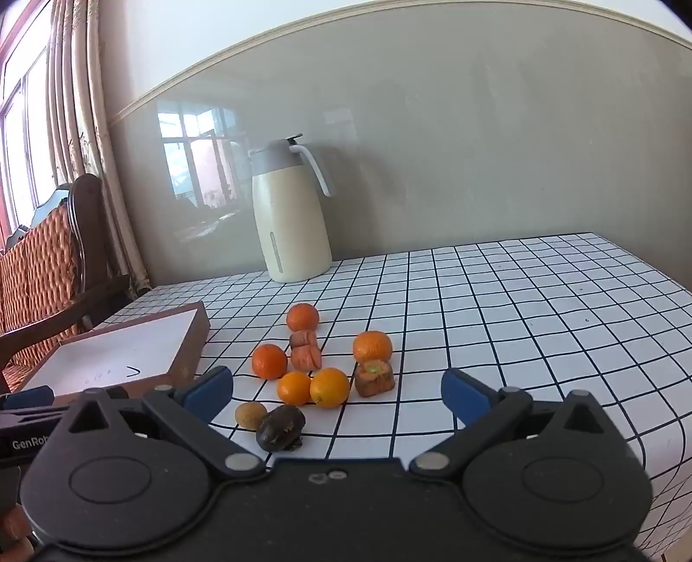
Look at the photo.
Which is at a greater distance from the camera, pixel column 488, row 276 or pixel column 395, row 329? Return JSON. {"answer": "pixel column 488, row 276"}
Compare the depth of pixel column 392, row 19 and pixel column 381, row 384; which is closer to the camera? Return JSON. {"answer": "pixel column 381, row 384"}
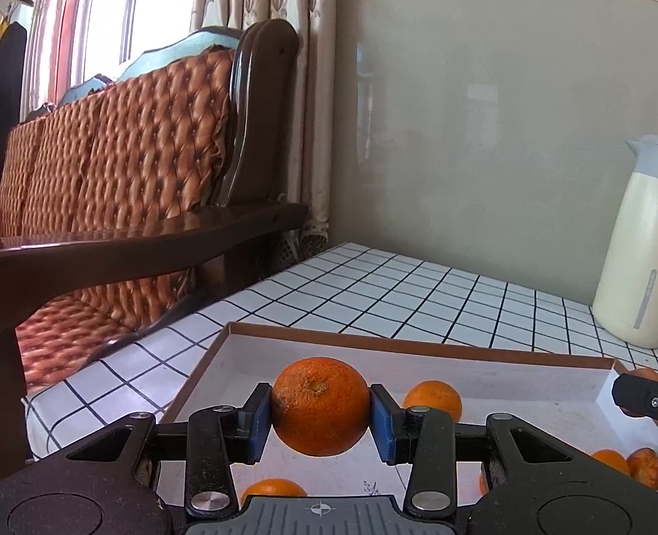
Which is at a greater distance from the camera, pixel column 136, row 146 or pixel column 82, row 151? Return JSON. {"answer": "pixel column 82, row 151"}
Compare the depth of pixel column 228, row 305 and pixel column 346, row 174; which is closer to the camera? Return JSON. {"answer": "pixel column 228, row 305"}
